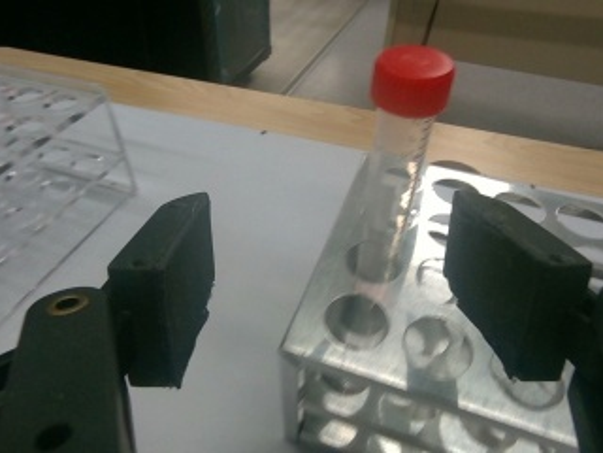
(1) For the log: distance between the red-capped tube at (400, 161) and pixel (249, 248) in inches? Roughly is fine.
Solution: roughly 5 in
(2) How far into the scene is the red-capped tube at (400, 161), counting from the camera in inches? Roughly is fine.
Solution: roughly 5 in
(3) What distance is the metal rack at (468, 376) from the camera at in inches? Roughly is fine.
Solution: roughly 4 in
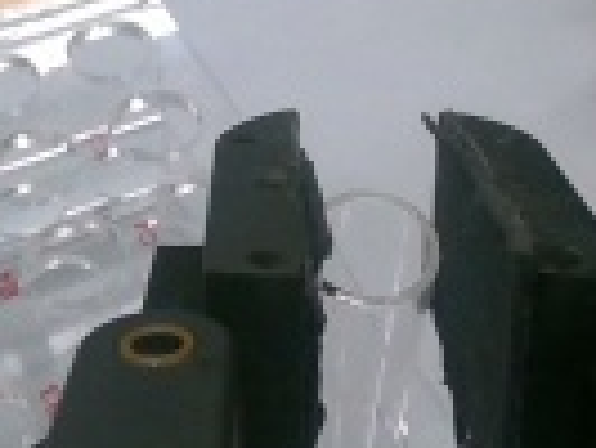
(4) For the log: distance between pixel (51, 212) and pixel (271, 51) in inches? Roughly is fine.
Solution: roughly 6 in
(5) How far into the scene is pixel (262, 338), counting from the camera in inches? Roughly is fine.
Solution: roughly 3 in
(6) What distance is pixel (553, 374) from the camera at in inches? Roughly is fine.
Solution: roughly 3 in
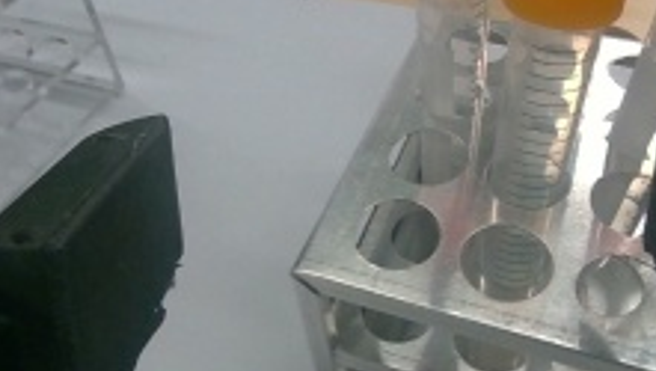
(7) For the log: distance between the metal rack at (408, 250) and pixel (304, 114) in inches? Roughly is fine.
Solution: roughly 6 in
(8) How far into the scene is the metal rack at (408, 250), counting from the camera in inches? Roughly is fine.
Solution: roughly 5 in
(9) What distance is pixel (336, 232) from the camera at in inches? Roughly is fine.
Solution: roughly 5 in
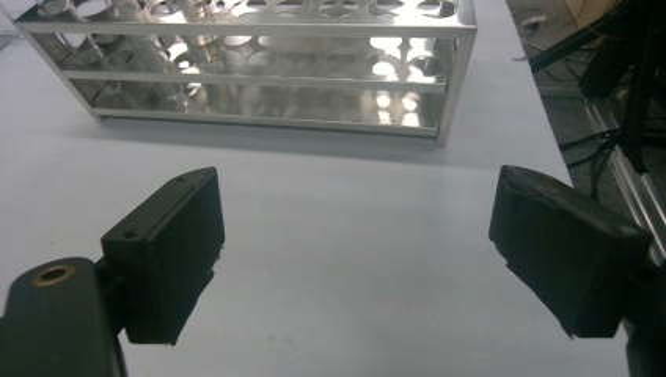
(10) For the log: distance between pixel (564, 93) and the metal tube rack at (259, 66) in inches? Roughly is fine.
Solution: roughly 57 in
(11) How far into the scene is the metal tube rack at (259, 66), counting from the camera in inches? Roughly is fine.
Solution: roughly 7 in
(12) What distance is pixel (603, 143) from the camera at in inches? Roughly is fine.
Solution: roughly 41 in
